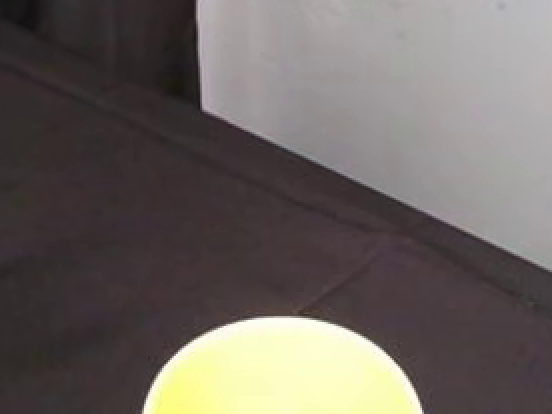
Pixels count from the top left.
Prompt: What's the distance from my viewpoint to the spot at x=77, y=181?
Response: Roughly 52.9 cm.

Prompt: The spot at x=77, y=181 from the spot at x=259, y=163, distance?
Response: Roughly 12.6 cm.

Prompt: the depth at the spot at x=237, y=381?
Response: Roughly 17.9 cm.

Prompt: Give me the depth of the spot at x=287, y=137.
Response: Roughly 97.0 cm.

Prompt: Can you tell me which is farther away, the spot at x=259, y=163 or the spot at x=357, y=365?
Response: The spot at x=259, y=163.

Prompt: From where this photo was taken, how far away is the spot at x=45, y=59?
Response: Roughly 70.9 cm.

